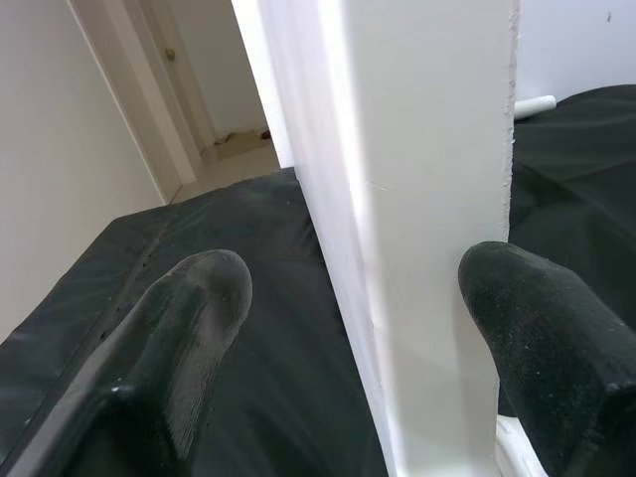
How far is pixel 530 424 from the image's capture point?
76 mm

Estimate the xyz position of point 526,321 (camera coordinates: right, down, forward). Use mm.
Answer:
(36, 15, 72)

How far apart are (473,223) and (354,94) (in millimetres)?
44

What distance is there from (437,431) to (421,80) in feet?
0.390

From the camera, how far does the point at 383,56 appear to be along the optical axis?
82 millimetres

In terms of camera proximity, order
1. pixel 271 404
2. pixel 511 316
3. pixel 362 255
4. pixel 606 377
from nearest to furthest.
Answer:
pixel 606 377, pixel 511 316, pixel 362 255, pixel 271 404

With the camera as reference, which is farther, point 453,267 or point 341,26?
point 453,267

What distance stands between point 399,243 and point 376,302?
0.75 inches

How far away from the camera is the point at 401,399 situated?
132mm

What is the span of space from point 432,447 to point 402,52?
13.5 centimetres

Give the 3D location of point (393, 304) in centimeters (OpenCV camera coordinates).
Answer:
(1.9, 1.8, 11.1)

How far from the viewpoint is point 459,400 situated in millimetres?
135

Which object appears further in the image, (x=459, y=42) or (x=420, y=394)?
(x=420, y=394)

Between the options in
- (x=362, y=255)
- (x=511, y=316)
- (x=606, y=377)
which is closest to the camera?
(x=606, y=377)

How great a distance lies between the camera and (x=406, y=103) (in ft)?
0.286

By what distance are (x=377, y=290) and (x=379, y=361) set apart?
2.9 cm

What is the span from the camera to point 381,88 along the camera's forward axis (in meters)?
0.085

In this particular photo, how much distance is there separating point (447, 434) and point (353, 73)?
128 millimetres

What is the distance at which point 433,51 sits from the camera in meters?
0.083

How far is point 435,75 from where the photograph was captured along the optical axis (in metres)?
0.085

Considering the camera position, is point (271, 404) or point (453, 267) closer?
point (453, 267)

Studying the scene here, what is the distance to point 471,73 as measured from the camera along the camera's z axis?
0.281ft

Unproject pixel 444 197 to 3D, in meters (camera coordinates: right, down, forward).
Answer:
(0.030, -0.010, 0.098)
